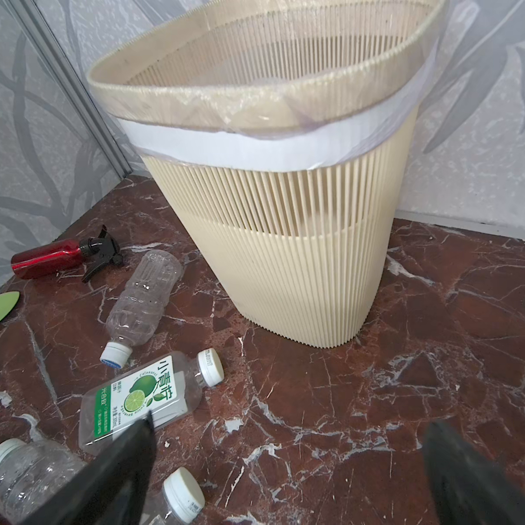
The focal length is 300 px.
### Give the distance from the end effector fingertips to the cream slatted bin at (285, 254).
about 0.16 m

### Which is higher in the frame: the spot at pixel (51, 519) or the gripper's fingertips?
the gripper's fingertips

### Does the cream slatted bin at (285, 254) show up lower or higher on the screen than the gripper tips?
higher

